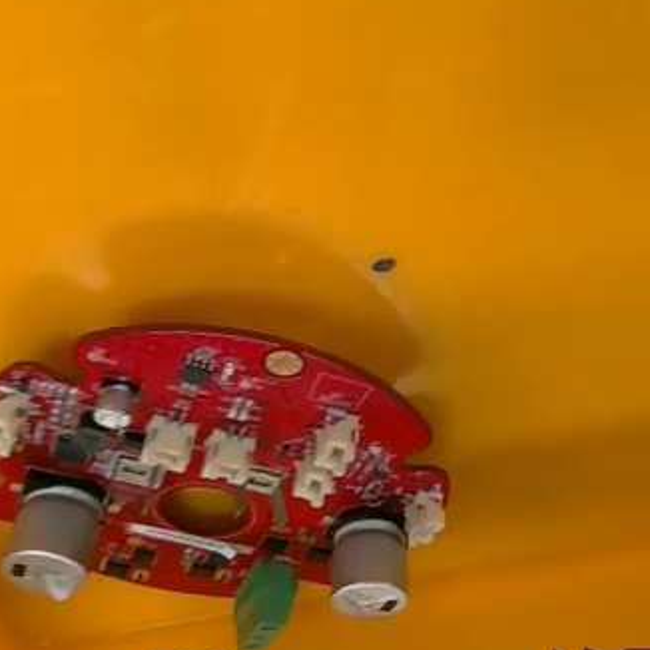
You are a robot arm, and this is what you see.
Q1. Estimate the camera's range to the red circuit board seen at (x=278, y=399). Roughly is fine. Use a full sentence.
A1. As far as I can tell, the red circuit board seen at (x=278, y=399) is 0.14 m from the camera.

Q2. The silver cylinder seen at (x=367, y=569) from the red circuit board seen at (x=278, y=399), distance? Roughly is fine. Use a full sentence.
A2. A string stretched from the silver cylinder seen at (x=367, y=569) to the red circuit board seen at (x=278, y=399) would measure 0.04 m.

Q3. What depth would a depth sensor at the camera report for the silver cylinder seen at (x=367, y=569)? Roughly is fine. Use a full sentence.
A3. The estimated depth of the silver cylinder seen at (x=367, y=569) from the camera is 0.16 m.

